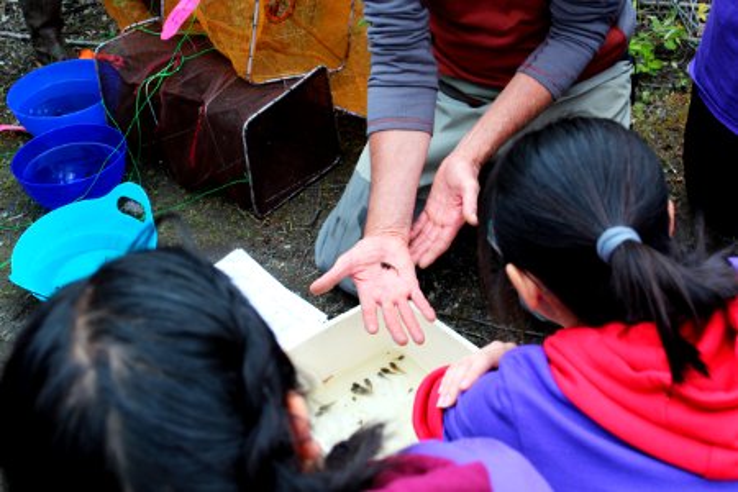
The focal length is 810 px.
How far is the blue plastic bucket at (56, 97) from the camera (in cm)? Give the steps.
Endpoints: (6, 106), (100, 87)
True span ≈ 36.0 cm
Apparent span = √((100 − 6)² + (106 − 87)²) = 96 px
Depth = focal length × true span / apparent span = 810 × 36.0 / 96 = 303.8 cm
